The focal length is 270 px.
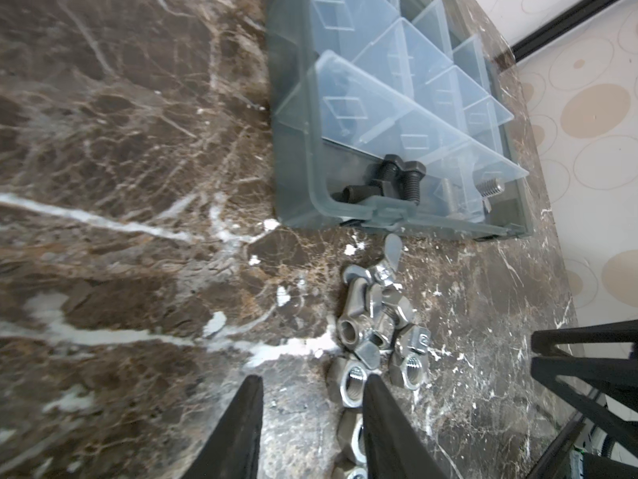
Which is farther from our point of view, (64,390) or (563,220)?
(563,220)

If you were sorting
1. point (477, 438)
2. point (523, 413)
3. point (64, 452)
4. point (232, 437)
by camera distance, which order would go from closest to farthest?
point (232, 437) → point (64, 452) → point (477, 438) → point (523, 413)

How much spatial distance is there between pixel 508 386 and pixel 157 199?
1.247 feet

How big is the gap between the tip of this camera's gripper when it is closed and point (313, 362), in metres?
0.07

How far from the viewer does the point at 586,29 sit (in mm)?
613

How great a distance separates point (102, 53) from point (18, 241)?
84 mm

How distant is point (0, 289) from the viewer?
88 millimetres

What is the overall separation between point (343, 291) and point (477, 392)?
19.0cm

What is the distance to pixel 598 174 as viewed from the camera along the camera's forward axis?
0.58 metres

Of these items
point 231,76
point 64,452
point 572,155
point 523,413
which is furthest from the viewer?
point 572,155

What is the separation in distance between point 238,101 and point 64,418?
0.16 metres

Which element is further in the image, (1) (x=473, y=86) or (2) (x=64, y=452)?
(1) (x=473, y=86)

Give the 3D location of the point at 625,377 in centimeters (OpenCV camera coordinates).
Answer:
(19.0, 8.0, 17.2)

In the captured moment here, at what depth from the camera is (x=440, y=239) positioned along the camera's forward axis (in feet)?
0.90

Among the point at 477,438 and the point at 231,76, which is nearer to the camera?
the point at 231,76

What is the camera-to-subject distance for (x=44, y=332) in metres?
0.09

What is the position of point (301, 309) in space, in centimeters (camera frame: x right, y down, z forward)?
(-1.1, 3.9, 15.9)

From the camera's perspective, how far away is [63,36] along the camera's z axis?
0.11 meters

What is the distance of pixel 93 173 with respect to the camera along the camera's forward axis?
0.358ft

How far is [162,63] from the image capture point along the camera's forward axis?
0.14m

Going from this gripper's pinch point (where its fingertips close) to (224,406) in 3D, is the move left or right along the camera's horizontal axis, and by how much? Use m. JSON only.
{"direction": "left", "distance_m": 0.041}

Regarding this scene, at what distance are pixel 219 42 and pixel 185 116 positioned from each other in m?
0.06

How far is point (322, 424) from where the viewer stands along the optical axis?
0.505 feet

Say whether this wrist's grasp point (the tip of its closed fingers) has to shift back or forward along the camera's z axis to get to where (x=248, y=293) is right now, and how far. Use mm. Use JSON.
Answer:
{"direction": "forward", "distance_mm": 47}

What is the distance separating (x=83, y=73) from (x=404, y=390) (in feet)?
0.84

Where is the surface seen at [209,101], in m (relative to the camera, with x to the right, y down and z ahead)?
(-0.061, -0.071, 0.147)

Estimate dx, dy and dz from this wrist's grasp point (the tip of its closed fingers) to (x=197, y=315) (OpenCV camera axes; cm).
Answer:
(-5.3, -1.8, 3.0)
